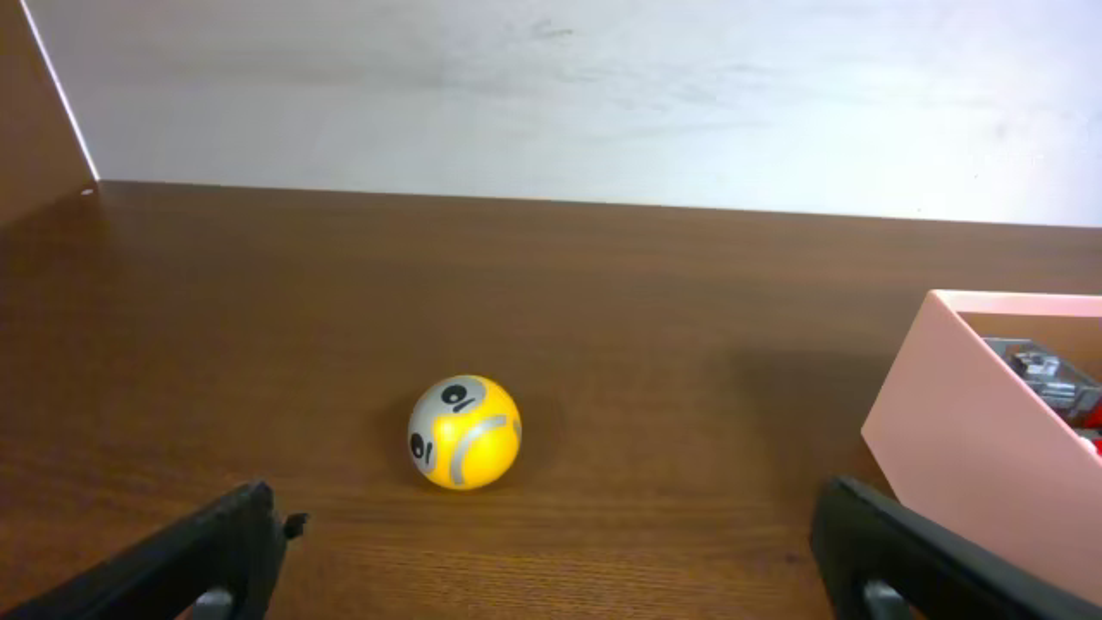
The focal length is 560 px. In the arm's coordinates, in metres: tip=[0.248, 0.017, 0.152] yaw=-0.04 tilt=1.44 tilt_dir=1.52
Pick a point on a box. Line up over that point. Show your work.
Box: at (989, 465)
Going straight down, the gripper lands: below the image
Offset right in the image ≈ 0.191 m
Offset up in the image ≈ 0.100 m
Image right, in the arm's axes = (cos(yaw), sin(yaw)) = (cos(-0.04), sin(-0.04)) = (0.999, -0.040)
Image up, in the arm's axes = (-sin(yaw), cos(yaw)) = (0.040, 0.999)
Move = offset right * image right + offset up * image up = 0.191 * (0.999, -0.040) + 0.100 * (0.040, 0.999) = (0.195, 0.092) m
New position = tip + move = (0.248, 0.017) + (0.195, 0.092) = (0.443, 0.109) m
Length of the move = sqrt(0.195^2 + 0.092^2) = 0.216 m
Lined up to begin with (within 0.02 m)? 0.216 >= 0.02, so no
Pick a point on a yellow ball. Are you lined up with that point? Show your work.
Yellow ball: at (465, 421)
Going straight down, the gripper lands: below the image
Offset right in the image ≈ -0.037 m
Offset up in the image ≈ 0.134 m
Image right, in the arm's axes = (cos(yaw), sin(yaw)) = (cos(-0.04), sin(-0.04)) = (0.999, -0.040)
Image up, in the arm's axes = (-sin(yaw), cos(yaw)) = (0.040, 0.999)
Move = offset right * image right + offset up * image up = -0.037 * (0.999, -0.040) + 0.134 * (0.040, 0.999) = (-0.032, 0.135) m
New position = tip + move = (0.248, 0.017) + (-0.032, 0.135) = (0.216, 0.152) m
Length of the move = sqrt((-0.032)^2 + 0.135^2) = 0.139 m
Lined up (within 0.02 m)? 0.139 >= 0.02, so no
